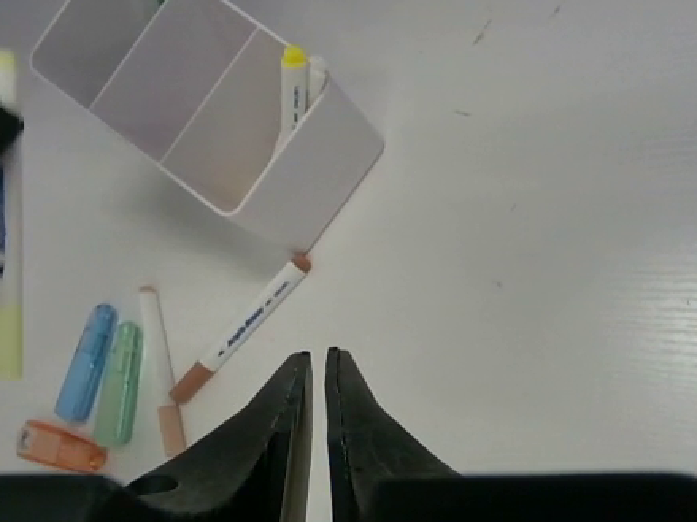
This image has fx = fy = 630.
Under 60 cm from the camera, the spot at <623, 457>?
yes

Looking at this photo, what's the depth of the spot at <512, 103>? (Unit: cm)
About 35.4 cm from the camera.

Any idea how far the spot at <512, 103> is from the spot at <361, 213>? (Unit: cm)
I get 10.5 cm.

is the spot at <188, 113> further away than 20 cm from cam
yes

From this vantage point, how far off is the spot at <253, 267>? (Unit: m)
0.404 m, roughly.

